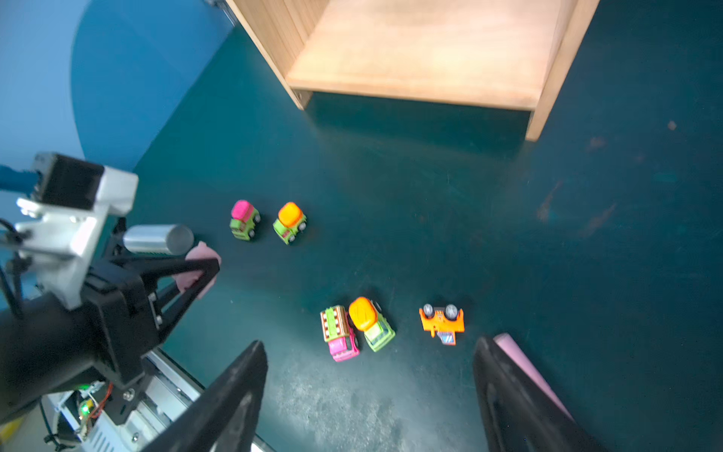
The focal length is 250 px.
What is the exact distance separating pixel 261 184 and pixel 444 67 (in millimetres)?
334

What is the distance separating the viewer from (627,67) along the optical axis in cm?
32.6

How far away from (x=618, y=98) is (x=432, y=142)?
0.746ft

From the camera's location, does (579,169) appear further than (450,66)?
No

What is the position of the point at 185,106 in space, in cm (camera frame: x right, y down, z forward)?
(-44.2, -23.6, 62.6)

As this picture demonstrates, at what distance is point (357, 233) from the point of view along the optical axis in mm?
350

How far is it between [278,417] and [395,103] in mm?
437

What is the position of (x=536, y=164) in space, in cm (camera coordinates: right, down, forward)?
(21.4, -5.1, 31.4)

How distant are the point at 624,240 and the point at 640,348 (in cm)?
9.4

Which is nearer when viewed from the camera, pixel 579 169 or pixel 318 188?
pixel 579 169

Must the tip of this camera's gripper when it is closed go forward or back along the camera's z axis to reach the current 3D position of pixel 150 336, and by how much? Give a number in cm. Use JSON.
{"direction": "forward", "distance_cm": 8.5}

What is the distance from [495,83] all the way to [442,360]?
300 millimetres

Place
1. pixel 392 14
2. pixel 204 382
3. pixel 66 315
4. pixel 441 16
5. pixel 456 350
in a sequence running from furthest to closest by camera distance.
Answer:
pixel 392 14, pixel 441 16, pixel 204 382, pixel 456 350, pixel 66 315

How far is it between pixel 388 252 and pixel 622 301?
0.760 ft

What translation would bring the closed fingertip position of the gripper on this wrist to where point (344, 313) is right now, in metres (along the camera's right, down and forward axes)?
(-0.021, 0.063, 0.196)

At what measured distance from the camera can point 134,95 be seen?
0.576m

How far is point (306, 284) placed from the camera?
0.343 m

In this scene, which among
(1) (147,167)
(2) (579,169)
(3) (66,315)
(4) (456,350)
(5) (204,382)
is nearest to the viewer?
(3) (66,315)

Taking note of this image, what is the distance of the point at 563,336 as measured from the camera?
0.243 metres

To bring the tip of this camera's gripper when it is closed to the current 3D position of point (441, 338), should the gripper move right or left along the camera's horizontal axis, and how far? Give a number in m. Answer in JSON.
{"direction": "right", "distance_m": 0.080}

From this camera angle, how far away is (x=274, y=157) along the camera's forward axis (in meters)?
0.461

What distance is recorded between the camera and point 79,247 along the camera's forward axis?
0.537ft

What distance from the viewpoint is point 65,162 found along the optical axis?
15.4cm

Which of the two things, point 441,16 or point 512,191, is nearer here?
point 512,191

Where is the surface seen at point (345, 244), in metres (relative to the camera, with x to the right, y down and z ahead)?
(-0.025, 0.046, 0.349)

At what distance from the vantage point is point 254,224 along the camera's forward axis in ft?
1.315

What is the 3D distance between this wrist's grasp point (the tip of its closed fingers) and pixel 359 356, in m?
0.222
